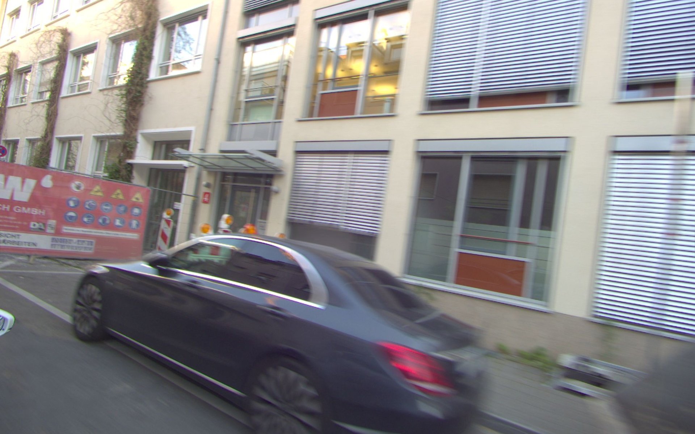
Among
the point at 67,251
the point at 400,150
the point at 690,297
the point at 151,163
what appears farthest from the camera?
the point at 151,163

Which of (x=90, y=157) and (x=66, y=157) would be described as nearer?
(x=90, y=157)

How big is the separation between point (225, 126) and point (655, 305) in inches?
400

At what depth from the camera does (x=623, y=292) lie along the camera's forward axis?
521 centimetres

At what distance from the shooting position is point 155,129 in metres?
12.0

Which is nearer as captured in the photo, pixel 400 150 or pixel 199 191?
pixel 400 150

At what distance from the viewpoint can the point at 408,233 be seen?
23.2ft

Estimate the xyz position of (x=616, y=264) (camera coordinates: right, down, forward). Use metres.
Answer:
(3.95, 0.53, 5.28)

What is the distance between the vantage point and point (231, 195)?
989 cm

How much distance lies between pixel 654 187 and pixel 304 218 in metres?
6.32

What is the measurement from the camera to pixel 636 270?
514cm

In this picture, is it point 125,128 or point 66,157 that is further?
point 66,157

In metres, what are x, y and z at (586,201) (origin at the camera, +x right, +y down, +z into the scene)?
(3.64, -0.37, 5.47)

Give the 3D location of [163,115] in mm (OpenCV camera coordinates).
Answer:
(-6183, -3565, 11870)

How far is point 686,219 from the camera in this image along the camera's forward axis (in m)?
4.92

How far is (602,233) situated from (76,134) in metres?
18.7

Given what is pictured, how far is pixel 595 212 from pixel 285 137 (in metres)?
6.59

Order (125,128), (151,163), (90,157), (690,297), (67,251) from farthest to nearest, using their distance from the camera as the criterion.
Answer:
(90,157), (125,128), (151,163), (67,251), (690,297)

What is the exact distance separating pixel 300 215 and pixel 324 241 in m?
0.83

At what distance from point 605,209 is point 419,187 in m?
3.08

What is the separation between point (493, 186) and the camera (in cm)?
947

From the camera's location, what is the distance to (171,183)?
1204 centimetres

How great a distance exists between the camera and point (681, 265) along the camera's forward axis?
16.1 feet
